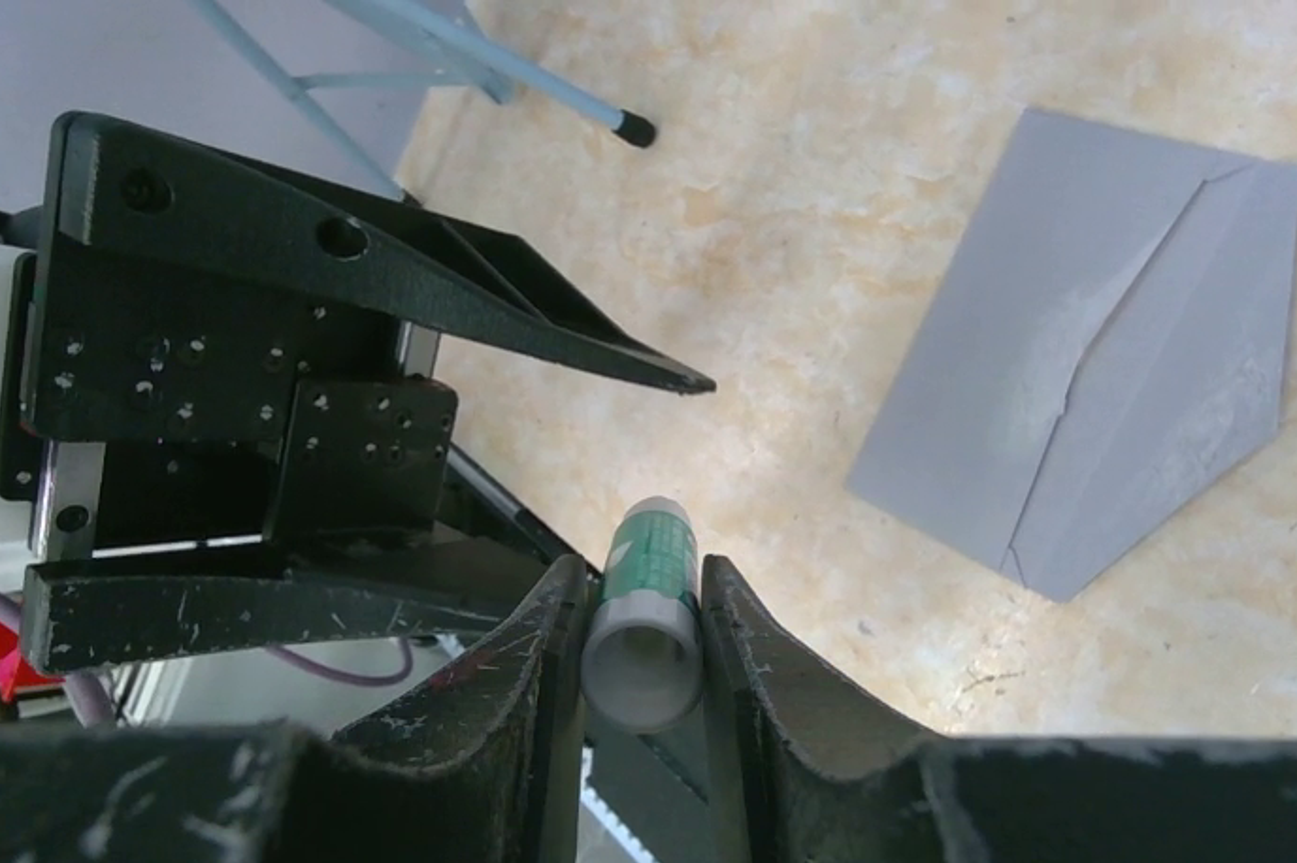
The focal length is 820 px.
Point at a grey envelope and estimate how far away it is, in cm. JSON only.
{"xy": [1083, 396], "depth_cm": 39.4}
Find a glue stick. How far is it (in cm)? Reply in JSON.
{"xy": [643, 649], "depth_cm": 12.9}
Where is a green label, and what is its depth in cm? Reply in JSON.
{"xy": [655, 545], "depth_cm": 15.9}
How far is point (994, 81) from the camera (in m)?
0.430
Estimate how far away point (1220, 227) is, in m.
0.366
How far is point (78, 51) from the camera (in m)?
0.571
